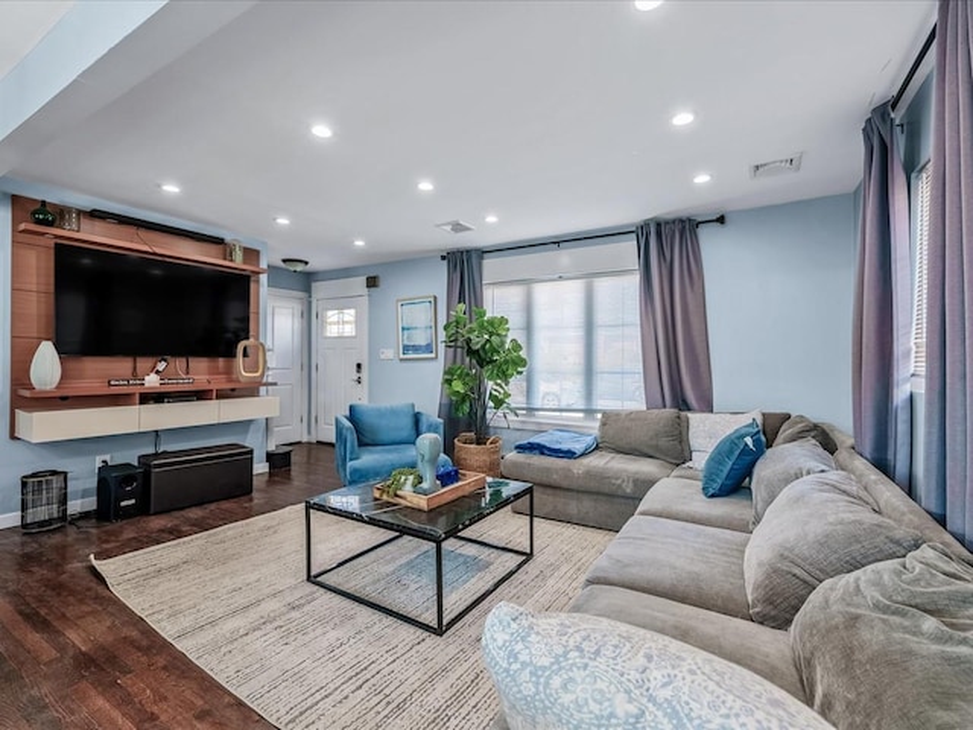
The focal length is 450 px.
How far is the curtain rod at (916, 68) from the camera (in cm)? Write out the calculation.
Edges: (936, 26), (890, 110)
Actual span ~ 41.0 cm
Span in the image = sqrt((936 - 890)**2 + (110 - 26)**2) = 96 px
Depth = focal length * actual span / span in the image = 450 * 41.0 / 96 = 192.2 cm
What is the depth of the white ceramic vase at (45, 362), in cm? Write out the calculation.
Edges: (45, 340), (45, 390)
Actual span ~ 36.6 cm
Span in the image = 390 - 340 = 50 px
Depth = focal length * actual span / span in the image = 450 * 36.6 / 50 = 329.4 cm
